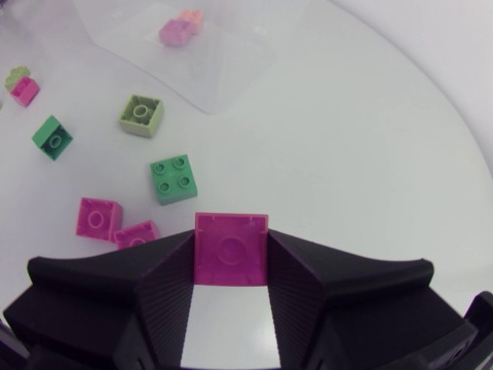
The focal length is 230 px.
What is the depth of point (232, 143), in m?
0.21
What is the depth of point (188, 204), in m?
0.19
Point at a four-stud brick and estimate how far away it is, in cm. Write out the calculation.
Pixel: (173, 177)
Opposite edges: (167, 158), (178, 200)
Size in the image = √((178 − 167)² + (200 − 158)²) = 43 px
Actual size ≈ 3.4 cm
Depth = focal length × actual size ÷ size in the image = 230 × 3.4 ÷ 43 = 18.2 cm
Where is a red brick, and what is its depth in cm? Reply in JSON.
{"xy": [230, 247], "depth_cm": 9.4}
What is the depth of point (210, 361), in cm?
14.2
